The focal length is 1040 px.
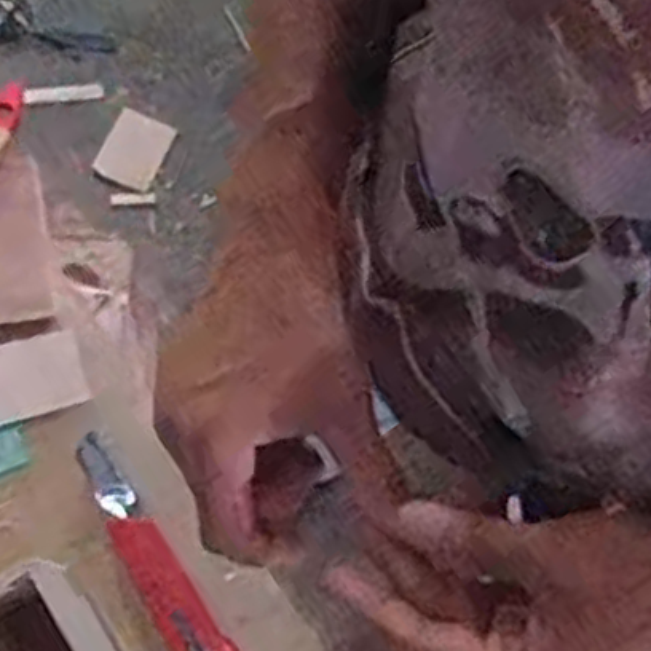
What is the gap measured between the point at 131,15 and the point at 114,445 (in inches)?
45.03

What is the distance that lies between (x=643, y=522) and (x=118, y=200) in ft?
4.075

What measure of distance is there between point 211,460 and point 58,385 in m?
0.281

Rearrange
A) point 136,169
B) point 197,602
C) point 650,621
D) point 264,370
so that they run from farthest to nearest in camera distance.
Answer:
point 136,169, point 197,602, point 264,370, point 650,621

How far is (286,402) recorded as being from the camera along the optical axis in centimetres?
39.4

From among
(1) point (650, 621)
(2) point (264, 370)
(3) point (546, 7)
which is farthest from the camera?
(2) point (264, 370)

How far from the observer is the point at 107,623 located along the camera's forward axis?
0.600m

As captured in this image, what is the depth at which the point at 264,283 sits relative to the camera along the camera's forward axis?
0.400 meters

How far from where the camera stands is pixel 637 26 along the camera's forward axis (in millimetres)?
254

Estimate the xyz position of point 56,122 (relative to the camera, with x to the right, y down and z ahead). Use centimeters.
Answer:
(-39.8, -30.1, 152.5)

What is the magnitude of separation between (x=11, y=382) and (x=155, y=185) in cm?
93.6

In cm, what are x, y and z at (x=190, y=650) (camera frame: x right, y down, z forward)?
(-7.7, 18.5, 59.3)

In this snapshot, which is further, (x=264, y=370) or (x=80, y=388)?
(x=80, y=388)

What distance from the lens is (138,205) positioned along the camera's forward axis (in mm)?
1522

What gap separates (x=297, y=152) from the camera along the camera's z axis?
1.328ft

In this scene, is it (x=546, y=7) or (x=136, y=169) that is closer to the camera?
(x=546, y=7)

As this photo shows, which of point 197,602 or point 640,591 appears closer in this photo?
point 640,591

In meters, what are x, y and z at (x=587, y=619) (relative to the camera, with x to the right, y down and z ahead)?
(0.091, 0.102, 0.366)

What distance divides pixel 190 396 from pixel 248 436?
2.6cm

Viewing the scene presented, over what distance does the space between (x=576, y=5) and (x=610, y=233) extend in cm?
8.7

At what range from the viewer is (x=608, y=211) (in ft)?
1.040

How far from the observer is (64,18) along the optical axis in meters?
1.607

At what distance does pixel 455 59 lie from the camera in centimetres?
30.5
